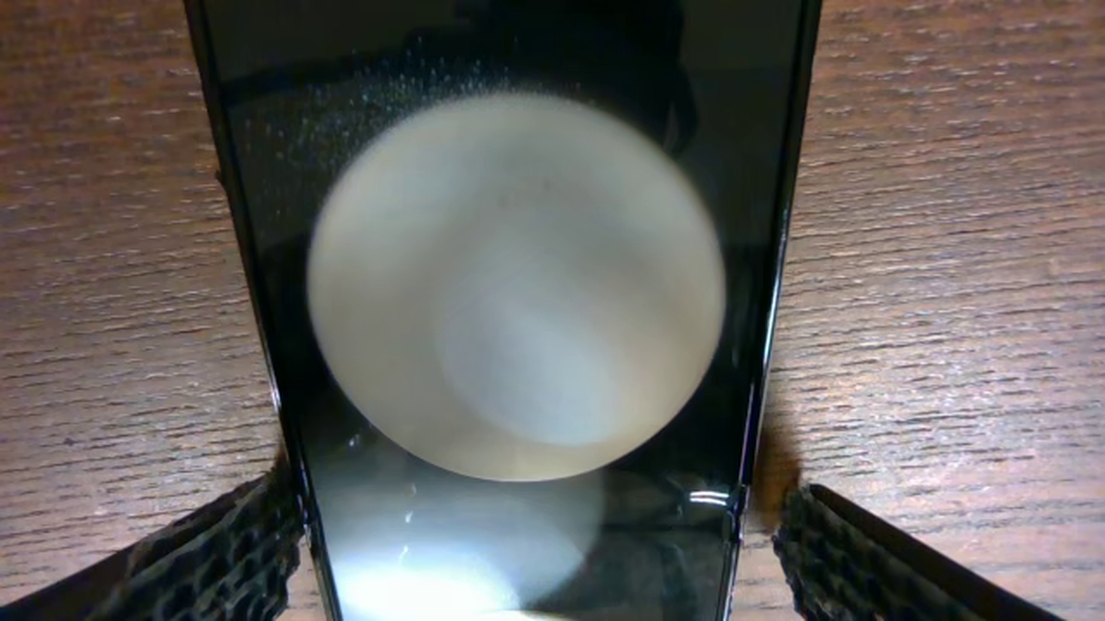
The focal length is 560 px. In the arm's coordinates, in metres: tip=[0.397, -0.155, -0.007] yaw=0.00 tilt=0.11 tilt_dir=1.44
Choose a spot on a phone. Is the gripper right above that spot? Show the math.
Phone: at (605, 544)
Spot straight below the gripper: (547, 509)
Error right in the picture ≈ 0.010 m
Error up in the picture ≈ -0.007 m
Picture right, in the arm's axes = (cos(yaw), sin(yaw)) = (cos(0.00), sin(0.00)) = (1.000, 0.000)
Picture up, in the arm's axes = (-sin(yaw), cos(yaw)) = (0.000, 1.000)
Move = error right × picture right + error up × picture up = 0.010 × (1.000, 0.000) + (-0.007) × (0.000, 1.000) = (0.010, -0.007) m
New position = tip + move = (0.397, -0.155) + (0.010, -0.007) = (0.407, -0.162) m
Length of the move = √(0.010² + (-0.007)²) = 0.012 m
Lined up (within 0.02 m)? 0.012 < 0.02, so yes
